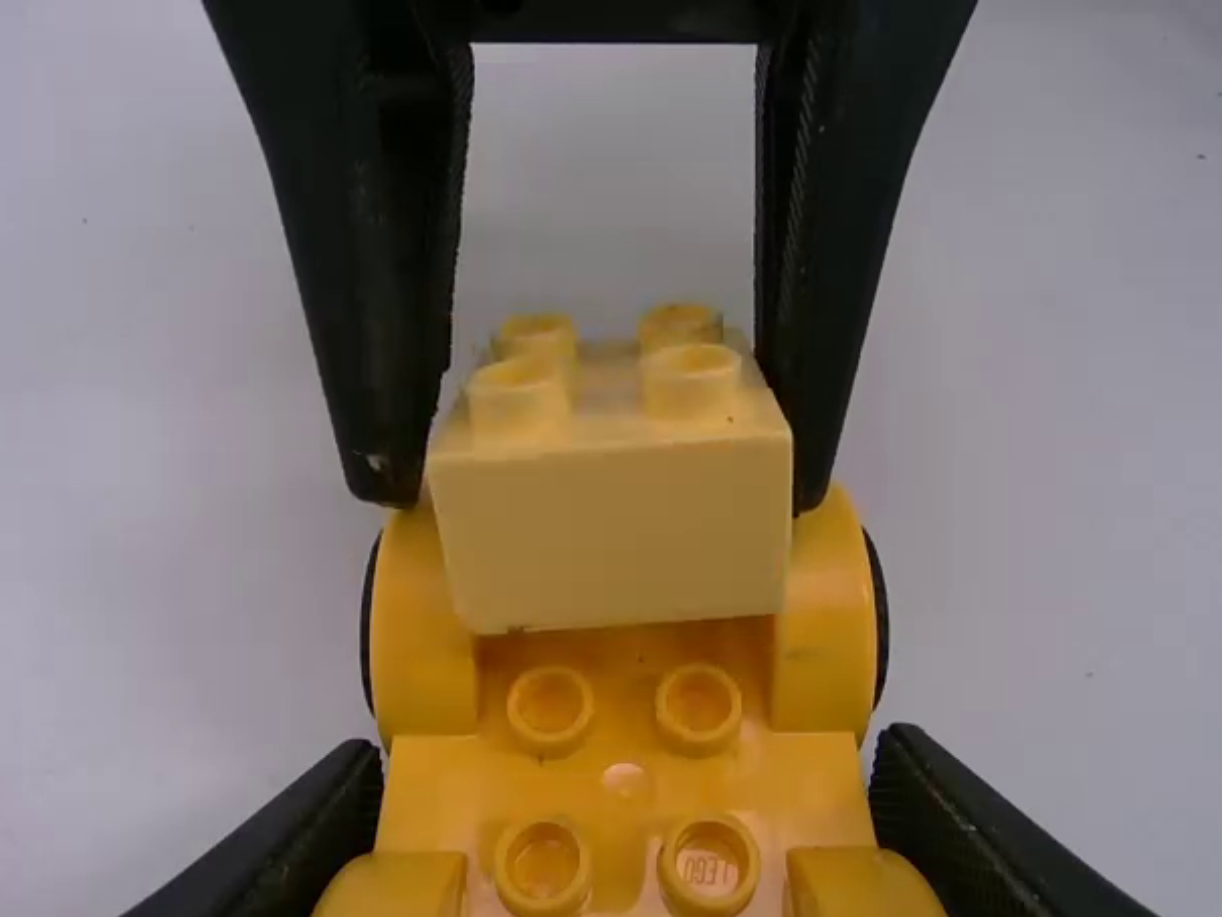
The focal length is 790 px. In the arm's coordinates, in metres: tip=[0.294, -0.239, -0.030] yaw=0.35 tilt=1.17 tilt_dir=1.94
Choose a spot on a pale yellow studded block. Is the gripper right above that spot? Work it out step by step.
Pale yellow studded block: at (617, 516)
Spot straight below the gripper: (625, 778)
Gap right in the picture ~ 0.001 m
Gap up in the picture ~ 0.011 m
Picture right, in the arm's axes = (cos(yaw), sin(yaw)) = (cos(0.35), sin(0.35)) = (0.939, 0.343)
Picture up, in the arm's axes = (-sin(yaw), cos(yaw)) = (-0.343, 0.939)
Move = gap right * picture right + gap up * picture up = 0.001 * (0.939, 0.343) + 0.011 * (-0.343, 0.939) = (-0.003, 0.011) m
Goal = tip + move = (0.294, -0.239) + (-0.003, 0.011) = (0.291, -0.228) m
Length of the move = sqrt((-0.003)**2 + 0.011**2) = 0.011 m
Lined up (within 0.02 m)? 0.011 < 0.02, so yes
